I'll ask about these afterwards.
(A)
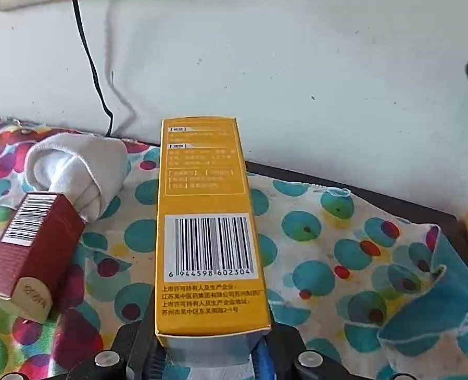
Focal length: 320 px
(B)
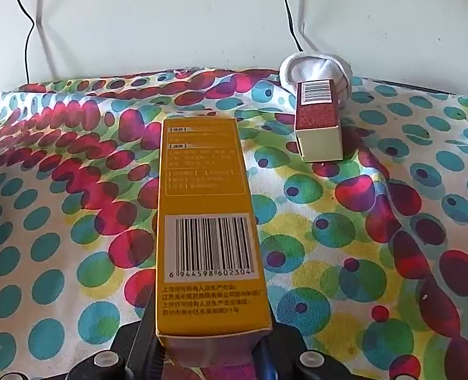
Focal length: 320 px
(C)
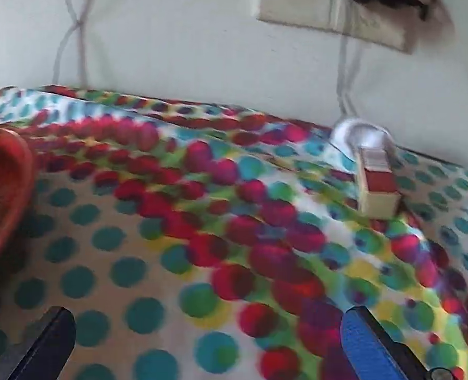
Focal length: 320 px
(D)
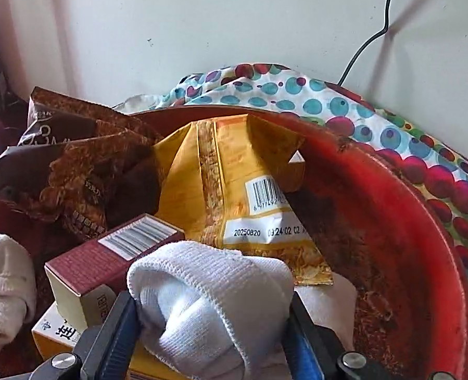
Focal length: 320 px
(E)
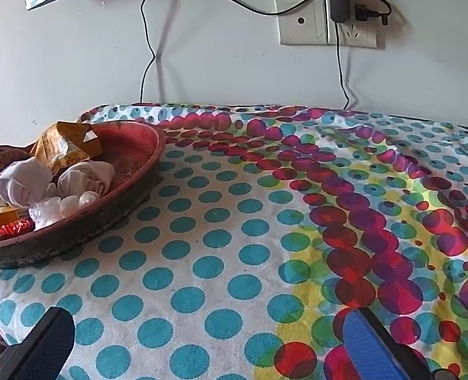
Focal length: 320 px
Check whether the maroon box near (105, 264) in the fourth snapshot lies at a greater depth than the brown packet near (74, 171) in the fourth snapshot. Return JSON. {"answer": false}
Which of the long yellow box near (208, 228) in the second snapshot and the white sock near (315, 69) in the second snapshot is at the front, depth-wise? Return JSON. {"answer": "long yellow box"}
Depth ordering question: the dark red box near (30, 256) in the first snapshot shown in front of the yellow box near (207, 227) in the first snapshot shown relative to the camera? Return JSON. {"answer": false}
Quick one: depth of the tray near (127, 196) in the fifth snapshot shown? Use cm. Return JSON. {"answer_cm": 30.7}
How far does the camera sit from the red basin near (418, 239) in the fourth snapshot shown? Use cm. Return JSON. {"answer_cm": 20.0}
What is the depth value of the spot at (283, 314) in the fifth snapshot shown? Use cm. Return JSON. {"answer_cm": 19.9}
